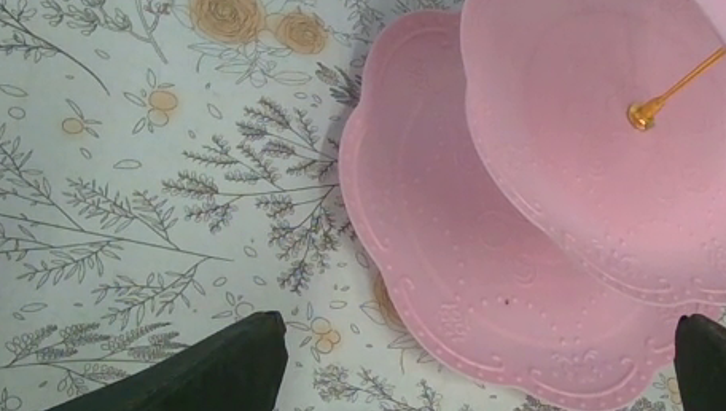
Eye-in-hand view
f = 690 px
Query: Give me the direct distance from the spot at pixel (519, 164) to the spot at pixel (435, 268). (Unit: centimeters) Just the number.
Result: 10.4
Query: Give me the direct distance from the spot at pixel (511, 180) to the spot at pixel (599, 156). (Unit: centimeters) Just the number.
Result: 5.9
Query: Give me the direct distance from the spot at pixel (664, 123) to the spot at pixel (694, 290). (Unit: centimeters) Just the number.
Result: 8.9
Query: What's the distance to the spot at pixel (599, 156) from the camera position? (Unit: centimeters) Just the number.
Result: 30.5
Query: From where this photo was taken, how far away is the spot at pixel (511, 180)? (Unit: centimeters) Just the number.
Result: 27.4
